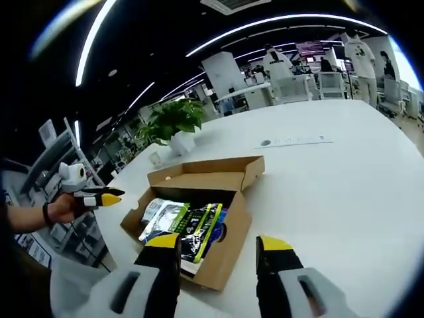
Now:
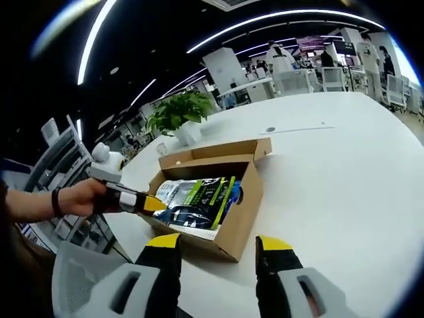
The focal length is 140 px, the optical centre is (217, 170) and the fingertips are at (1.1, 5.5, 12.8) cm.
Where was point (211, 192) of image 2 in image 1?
[197, 219]
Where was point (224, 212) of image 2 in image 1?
[207, 245]
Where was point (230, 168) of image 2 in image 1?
[217, 195]
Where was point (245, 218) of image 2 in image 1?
[228, 252]
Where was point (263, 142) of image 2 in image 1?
[254, 164]
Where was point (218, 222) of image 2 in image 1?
[200, 256]
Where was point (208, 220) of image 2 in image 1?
[191, 251]
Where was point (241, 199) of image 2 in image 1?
[224, 235]
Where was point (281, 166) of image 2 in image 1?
[274, 187]
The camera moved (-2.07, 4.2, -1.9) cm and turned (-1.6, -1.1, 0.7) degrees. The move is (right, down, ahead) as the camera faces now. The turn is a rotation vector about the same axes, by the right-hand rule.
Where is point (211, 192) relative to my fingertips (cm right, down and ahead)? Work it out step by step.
In image 1: (197, 219)
Lens distortion: too large to triangulate
Depth by eye ≈ 26.1 cm
Right of the camera = (x - centre x) × depth / focal length = (211 - 217) × 26.1 / 140 = -1.1 cm
Down from the camera = (y - centre y) × depth / focal length = (192 - 170) × 26.1 / 140 = 4.1 cm
Offset = (right, down, depth) - fingertips = (-1.1, 4.1, 26.1) - (1.1, 5.5, 12.8) = (-2.2, -1.4, 13.3) cm
Would closing now pinch that exact spot? no
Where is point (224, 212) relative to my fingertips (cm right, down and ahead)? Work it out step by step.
In image 1: (207, 245)
Lens distortion: too large to triangulate
Depth by eye ≈ 20.8 cm
Right of the camera ≈ 1.0 cm
Down from the camera ≈ 6.6 cm
Offset = (right, down, depth) - fingertips = (1.0, 6.6, 20.8) - (1.1, 5.5, 12.8) = (-0.1, 1.1, 8.0) cm
Would closing now pinch that exact spot? no
